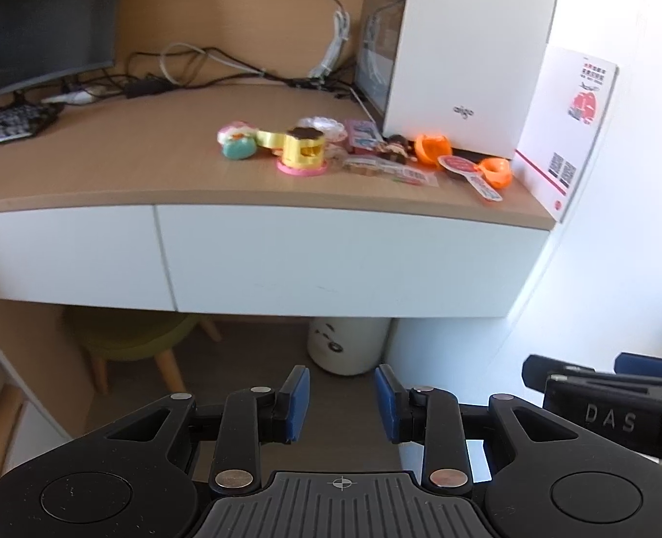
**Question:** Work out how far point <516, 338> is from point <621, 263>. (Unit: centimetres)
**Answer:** My estimate is 22.0 cm.

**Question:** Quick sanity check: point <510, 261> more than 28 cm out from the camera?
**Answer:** Yep

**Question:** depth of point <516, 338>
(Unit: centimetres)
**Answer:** Around 47.6 cm.

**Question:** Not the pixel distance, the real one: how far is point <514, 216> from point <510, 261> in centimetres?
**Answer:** It's about 6.3 cm.

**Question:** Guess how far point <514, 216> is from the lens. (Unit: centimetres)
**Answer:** 38.6 cm or so.

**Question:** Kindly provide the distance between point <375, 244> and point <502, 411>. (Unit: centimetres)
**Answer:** Around 31.7 cm.

